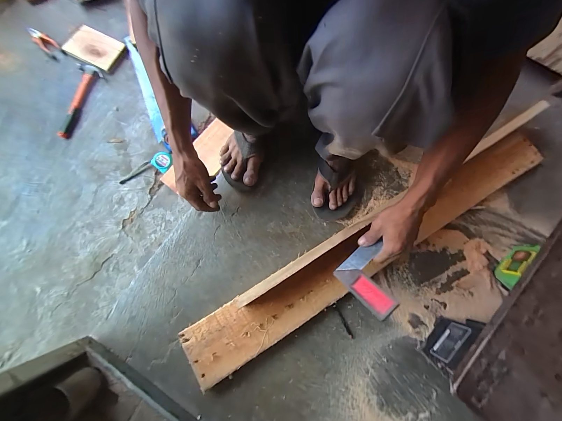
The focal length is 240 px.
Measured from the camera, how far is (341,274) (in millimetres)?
465

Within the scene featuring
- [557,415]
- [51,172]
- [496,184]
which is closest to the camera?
[557,415]

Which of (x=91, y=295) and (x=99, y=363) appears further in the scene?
(x=91, y=295)

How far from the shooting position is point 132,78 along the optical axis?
808 millimetres

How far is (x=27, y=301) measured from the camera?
616mm

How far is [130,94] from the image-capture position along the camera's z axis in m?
0.80

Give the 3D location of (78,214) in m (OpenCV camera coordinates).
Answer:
(-0.584, 0.013, 0.683)

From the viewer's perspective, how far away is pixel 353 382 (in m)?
0.51

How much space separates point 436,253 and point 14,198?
1.18 m

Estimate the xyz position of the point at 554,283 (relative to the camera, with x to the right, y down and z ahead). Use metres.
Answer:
(0.376, 0.100, 0.326)

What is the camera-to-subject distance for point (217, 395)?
19.22 inches

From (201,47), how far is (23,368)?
0.51 metres

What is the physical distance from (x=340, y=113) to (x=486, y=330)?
0.35 m

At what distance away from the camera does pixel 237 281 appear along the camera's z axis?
1.772 ft

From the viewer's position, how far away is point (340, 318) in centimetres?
53.0

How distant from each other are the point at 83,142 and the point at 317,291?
0.83m

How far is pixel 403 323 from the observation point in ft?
1.76

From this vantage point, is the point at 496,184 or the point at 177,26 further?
the point at 496,184

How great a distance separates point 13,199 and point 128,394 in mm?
679

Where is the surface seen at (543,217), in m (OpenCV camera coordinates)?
(0.644, 0.017, 0.583)

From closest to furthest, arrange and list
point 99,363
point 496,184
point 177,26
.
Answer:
point 177,26 → point 99,363 → point 496,184

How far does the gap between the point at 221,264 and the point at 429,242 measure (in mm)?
501

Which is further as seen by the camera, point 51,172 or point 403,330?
point 51,172
